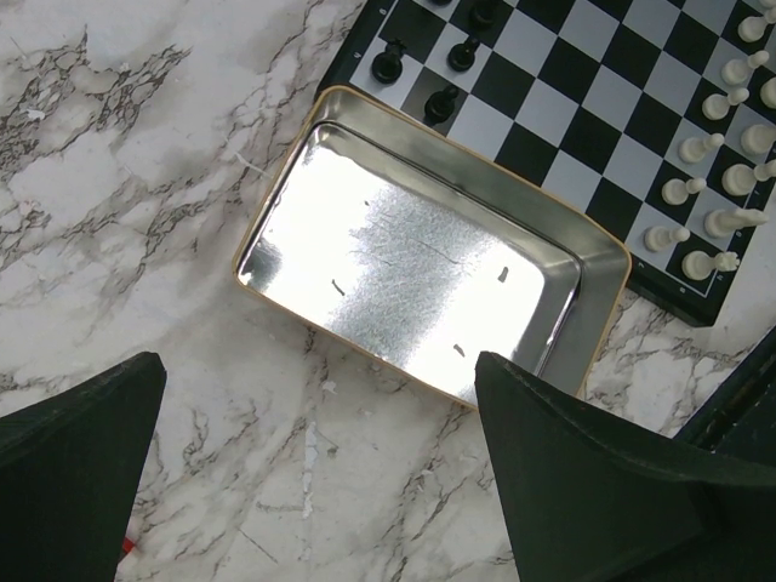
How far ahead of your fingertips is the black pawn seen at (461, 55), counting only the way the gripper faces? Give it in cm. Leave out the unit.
22.1
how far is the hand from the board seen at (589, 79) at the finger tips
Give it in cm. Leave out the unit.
28.1
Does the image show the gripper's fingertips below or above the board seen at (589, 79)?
below
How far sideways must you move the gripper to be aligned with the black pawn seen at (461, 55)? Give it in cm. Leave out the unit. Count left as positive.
-7.8
